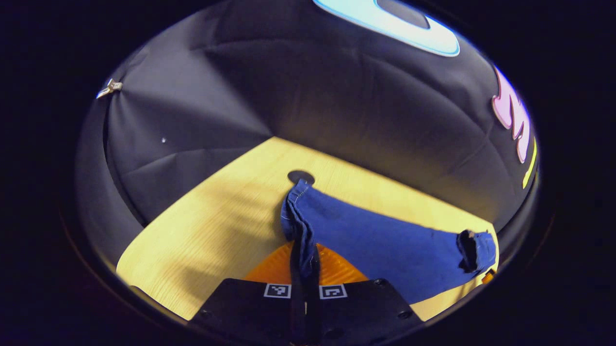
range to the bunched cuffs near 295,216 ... 7.7 inches
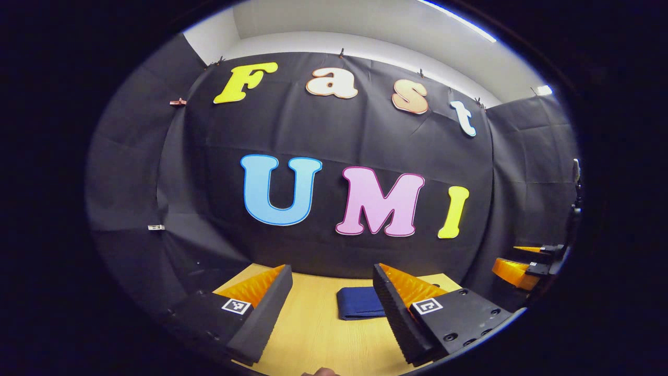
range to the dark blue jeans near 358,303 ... 20.4 inches
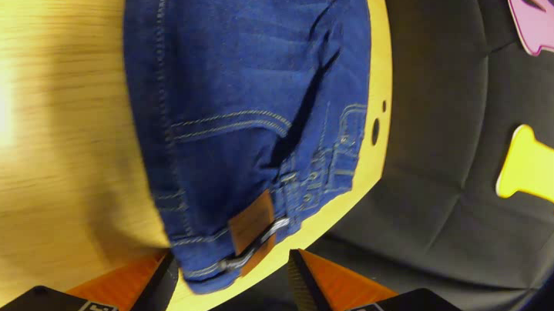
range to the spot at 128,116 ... 4.0 inches
